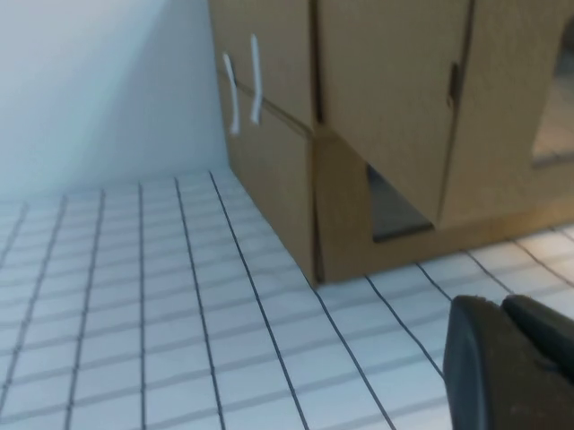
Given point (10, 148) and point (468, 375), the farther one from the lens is point (10, 148).
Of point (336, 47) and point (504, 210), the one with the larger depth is point (336, 47).
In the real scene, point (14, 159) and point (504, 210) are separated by 55.4 cm, point to point.
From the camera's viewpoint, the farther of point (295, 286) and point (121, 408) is point (295, 286).
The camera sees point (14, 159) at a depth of 61.2 cm.
